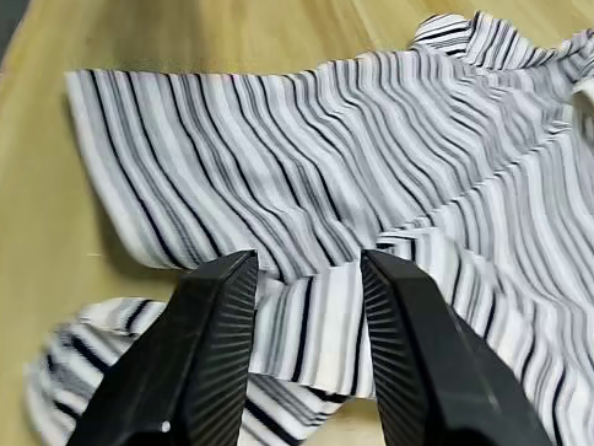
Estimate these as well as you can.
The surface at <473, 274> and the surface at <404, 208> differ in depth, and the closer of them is the surface at <473, 274>.
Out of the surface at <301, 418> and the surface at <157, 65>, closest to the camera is the surface at <301, 418>.
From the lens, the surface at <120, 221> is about 17.0 cm away.
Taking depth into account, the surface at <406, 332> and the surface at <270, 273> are 10.7 cm apart.
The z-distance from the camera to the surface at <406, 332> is 6.2 cm.
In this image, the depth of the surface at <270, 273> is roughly 16.5 cm.
